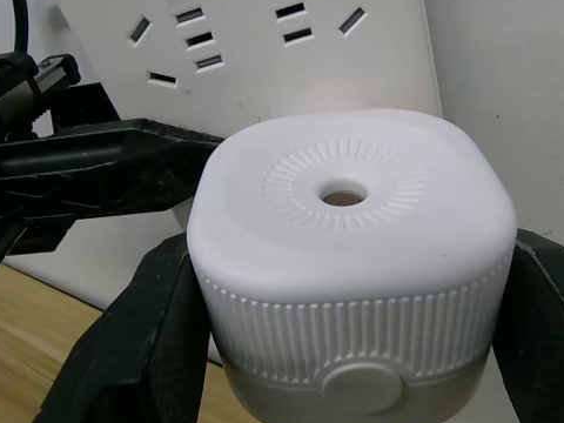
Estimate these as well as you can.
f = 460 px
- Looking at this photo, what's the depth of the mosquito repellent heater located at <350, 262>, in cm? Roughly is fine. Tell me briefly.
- Depth: 7 cm.
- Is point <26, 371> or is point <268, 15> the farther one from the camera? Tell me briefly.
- Point <26, 371>, it's more distant.
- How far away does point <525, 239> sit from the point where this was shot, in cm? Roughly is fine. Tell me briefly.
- 8 cm from the camera.
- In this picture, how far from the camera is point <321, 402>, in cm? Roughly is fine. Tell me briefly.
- It's about 8 cm away.
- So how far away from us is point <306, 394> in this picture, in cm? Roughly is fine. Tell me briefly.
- Looks like 8 cm.
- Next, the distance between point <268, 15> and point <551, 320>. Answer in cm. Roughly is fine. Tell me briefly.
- 9 cm
